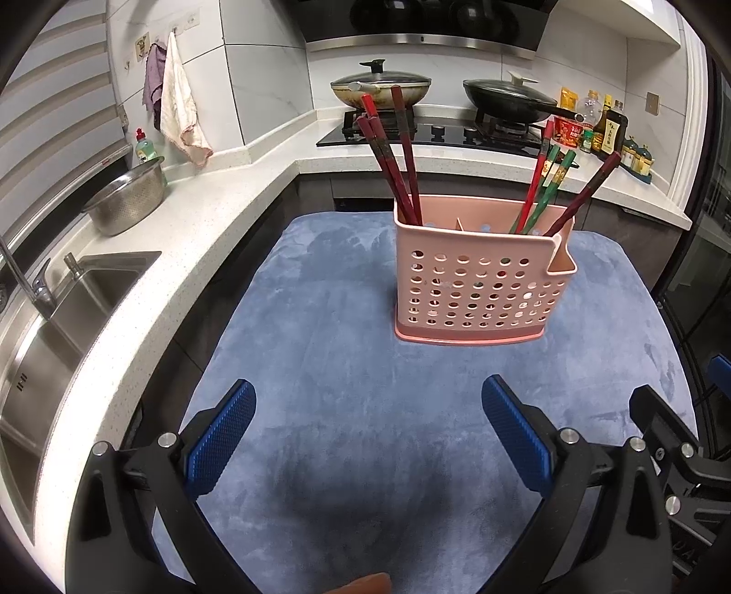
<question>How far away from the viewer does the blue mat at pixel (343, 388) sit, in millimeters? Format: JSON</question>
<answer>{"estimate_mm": 279}</answer>
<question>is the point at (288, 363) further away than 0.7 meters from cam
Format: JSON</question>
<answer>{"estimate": false}</answer>
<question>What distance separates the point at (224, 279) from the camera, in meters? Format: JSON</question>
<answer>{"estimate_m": 0.428}</answer>
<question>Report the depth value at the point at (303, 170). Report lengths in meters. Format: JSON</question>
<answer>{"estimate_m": 0.642}</answer>
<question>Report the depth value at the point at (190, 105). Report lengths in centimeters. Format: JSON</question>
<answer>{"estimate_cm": 49.7}</answer>
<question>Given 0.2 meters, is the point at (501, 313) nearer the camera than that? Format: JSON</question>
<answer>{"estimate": false}</answer>
